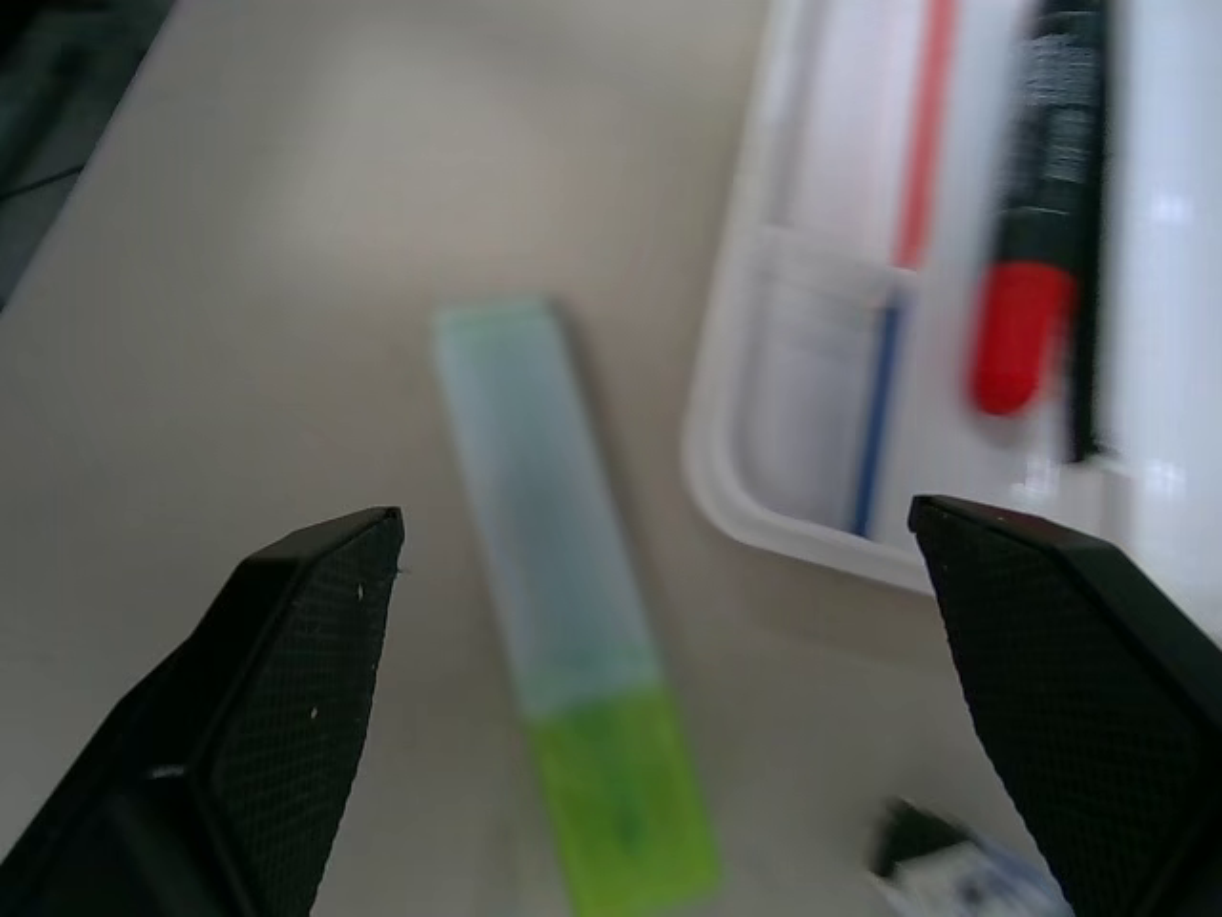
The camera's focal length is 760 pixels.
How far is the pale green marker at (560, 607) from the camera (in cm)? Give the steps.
Actual span ~ 2.9 cm
Edge pixels: (500, 624), (636, 586)
Span in pixels = sqrt((636 - 500)**2 + (624 - 586)**2) = 141 px
Depth = focal length * actual span / span in pixels = 760 * 2.9 / 141 = 15.6 cm
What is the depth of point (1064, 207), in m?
0.178
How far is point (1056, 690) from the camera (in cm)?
7.0
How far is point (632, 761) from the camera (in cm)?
14.6
